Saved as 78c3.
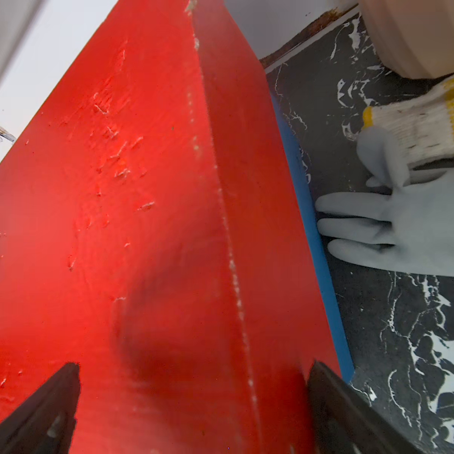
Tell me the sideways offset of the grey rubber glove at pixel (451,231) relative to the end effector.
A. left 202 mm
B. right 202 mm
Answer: B
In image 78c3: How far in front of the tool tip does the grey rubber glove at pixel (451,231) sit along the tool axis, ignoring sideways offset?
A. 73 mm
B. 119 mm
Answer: B
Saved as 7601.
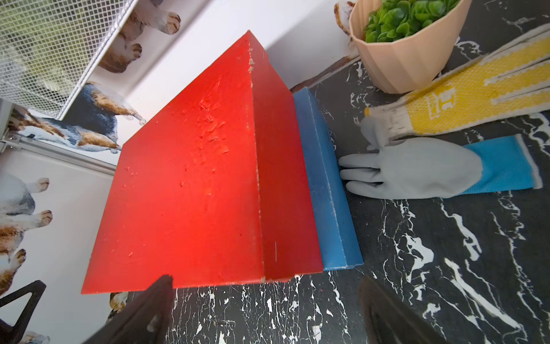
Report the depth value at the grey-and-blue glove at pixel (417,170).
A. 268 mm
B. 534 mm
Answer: A
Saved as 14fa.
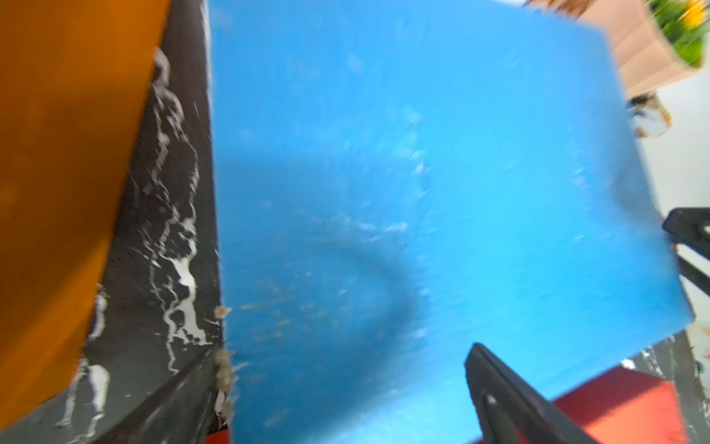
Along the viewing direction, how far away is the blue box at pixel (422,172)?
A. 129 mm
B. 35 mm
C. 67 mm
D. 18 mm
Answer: A
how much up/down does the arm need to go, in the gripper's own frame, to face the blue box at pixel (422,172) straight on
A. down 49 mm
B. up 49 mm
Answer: B
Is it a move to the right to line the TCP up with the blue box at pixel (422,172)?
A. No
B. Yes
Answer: B
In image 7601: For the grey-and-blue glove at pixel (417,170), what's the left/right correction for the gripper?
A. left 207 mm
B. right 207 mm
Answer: B
